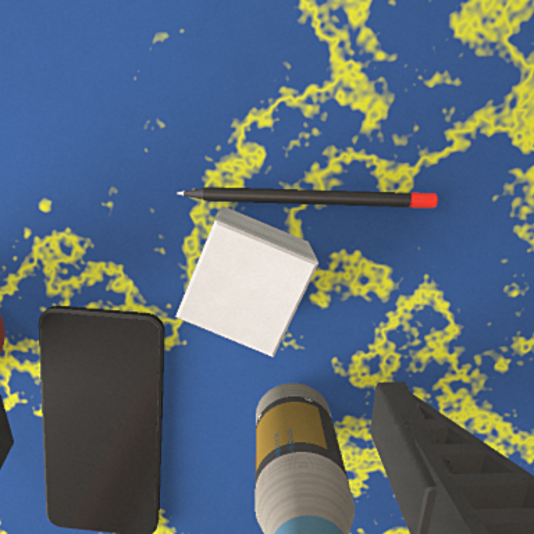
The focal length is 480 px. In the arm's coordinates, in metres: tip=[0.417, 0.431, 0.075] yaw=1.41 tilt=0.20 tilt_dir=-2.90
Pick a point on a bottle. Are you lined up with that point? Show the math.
Bottle: at (299, 465)
Where the gripper would land: (217, 302)
Error right in the picture ≈ 0.036 m
Error up in the picture ≈ -0.065 m
Picture right, in the arm's axes = (cos(yaw), sin(yaw)) = (cos(1.41), sin(1.41)) = (0.160, 0.987)
Picture up, in the arm's axes = (-sin(yaw), cos(yaw)) = (-0.987, 0.160)
Move = error right · picture right + error up · picture up = 0.036 · (0.160, 0.987) + (-0.065) · (-0.987, 0.160) = (0.070, 0.025) m
New position = tip + move = (0.417, 0.431) + (0.070, 0.025) = (0.487, 0.456) m
Length of the move = √(0.070² + 0.025²) = 0.074 m
Lined up (within 0.02 m)? 0.074 ≥ 0.02, so no
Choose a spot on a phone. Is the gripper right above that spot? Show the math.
Phone: at (102, 417)
Where the gripper would land: (217, 302)
Error right in the picture ≈ -0.073 m
Error up in the picture ≈ -0.085 m
Picture right, in the arm's axes = (cos(yaw), sin(yaw)) = (cos(1.41), sin(1.41)) = (0.160, 0.987)
Picture up, in the arm's axes = (-sin(yaw), cos(yaw)) = (-0.987, 0.160)
Move = error right · picture right + error up · picture up = -0.073 · (0.160, 0.987) + (-0.085) · (-0.987, 0.160) = (0.072, -0.086) m
New position = tip + move = (0.417, 0.431) + (0.072, -0.086) = (0.489, 0.345) m
Length of the move = √(0.072² + (-0.086)²) = 0.112 m
Lined up (within 0.02 m)? 0.112 ≥ 0.02, so no
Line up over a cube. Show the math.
Cube: at (248, 281)
Where the gripper would land: (217, 302)
Error right in the picture ≈ 0.015 m
Error up in the picture ≈ 0.009 m
Picture right, in the arm's axes = (cos(yaw), sin(yaw)) = (cos(1.41), sin(1.41)) = (0.160, 0.987)
Picture up, in the arm's axes = (-sin(yaw), cos(yaw)) = (-0.987, 0.160)
Move = error right · picture right + error up · picture up = 0.015 · (0.160, 0.987) + 0.009 · (-0.987, 0.160) = (-0.006, 0.016) m
New position = tip + move = (0.417, 0.431) + (-0.006, 0.016) = (0.411, 0.447) m
Length of the move = √((-0.006)² + 0.016²) = 0.017 m
Lined up already (within 0.02 m)? 0.017 < 0.02, so yes
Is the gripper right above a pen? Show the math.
Pen: at (314, 196)
Where the gripper would land: (217, 302)
Error right in the picture ≈ 0.047 m
Error up in the picture ≈ 0.041 m
Picture right, in the arm's axes = (cos(yaw), sin(yaw)) = (cos(1.41), sin(1.41)) = (0.160, 0.987)
Picture up, in the arm's axes = (-sin(yaw), cos(yaw)) = (-0.987, 0.160)
Move = error right · picture right + error up · picture up = 0.047 · (0.160, 0.987) + 0.041 · (-0.987, 0.160) = (-0.033, 0.053) m
New position = tip + move = (0.417, 0.431) + (-0.033, 0.053) = (0.384, 0.484) m
Length of the move = √((-0.033)² + 0.053²) = 0.062 m
Lined up (within 0.02 m)? 0.062 ≥ 0.02, so no
